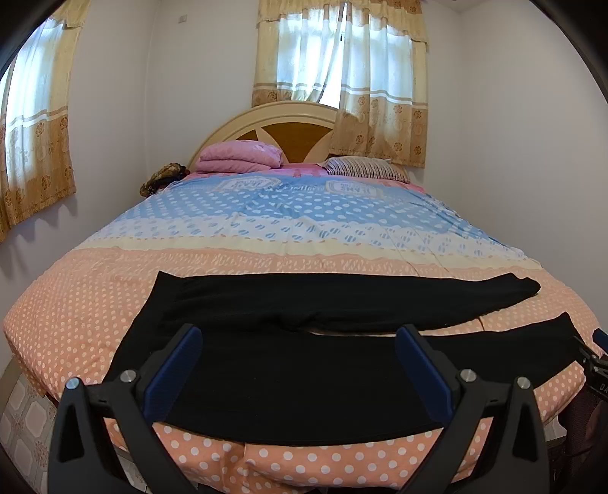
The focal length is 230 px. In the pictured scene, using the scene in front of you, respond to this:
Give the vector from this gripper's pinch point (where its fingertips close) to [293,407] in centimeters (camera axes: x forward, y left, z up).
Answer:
(8.0, 0.3, -12.2)

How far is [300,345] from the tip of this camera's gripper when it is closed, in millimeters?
163

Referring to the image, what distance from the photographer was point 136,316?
0.320 meters

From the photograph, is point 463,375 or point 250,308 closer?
point 463,375

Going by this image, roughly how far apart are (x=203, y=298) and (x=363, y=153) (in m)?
1.761

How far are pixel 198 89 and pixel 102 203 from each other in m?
1.264

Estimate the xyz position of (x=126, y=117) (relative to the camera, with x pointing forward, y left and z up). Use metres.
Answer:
(1.325, 1.488, 1.242)

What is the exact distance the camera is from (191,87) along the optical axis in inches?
58.71

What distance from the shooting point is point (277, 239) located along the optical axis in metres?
0.586

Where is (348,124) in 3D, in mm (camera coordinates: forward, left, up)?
(1595, -406, 1074)

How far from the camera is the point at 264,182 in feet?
3.772

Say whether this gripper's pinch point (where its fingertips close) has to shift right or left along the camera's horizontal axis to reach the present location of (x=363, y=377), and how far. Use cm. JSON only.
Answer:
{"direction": "right", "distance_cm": 7.8}

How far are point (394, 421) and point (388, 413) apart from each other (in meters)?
0.013

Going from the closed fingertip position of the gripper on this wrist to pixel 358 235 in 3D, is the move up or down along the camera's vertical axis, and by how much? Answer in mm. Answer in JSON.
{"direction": "up", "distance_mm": 100}

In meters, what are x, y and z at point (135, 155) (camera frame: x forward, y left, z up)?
(1.607, 1.496, 0.961)

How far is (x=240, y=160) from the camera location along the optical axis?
141.0 centimetres

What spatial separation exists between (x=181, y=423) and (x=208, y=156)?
158.4cm

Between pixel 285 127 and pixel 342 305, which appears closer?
pixel 342 305

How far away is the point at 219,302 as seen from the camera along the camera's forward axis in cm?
34.6

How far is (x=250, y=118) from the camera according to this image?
1628mm

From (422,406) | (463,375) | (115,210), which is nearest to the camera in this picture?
(463,375)

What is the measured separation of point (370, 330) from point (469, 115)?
2.333 m

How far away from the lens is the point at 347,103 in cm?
151.5

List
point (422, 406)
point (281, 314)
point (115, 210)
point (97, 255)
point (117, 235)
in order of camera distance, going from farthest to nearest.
point (115, 210) > point (117, 235) > point (97, 255) > point (281, 314) > point (422, 406)

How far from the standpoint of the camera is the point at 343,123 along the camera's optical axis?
5.239ft

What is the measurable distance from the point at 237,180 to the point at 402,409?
121.7 cm

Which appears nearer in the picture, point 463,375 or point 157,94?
point 463,375
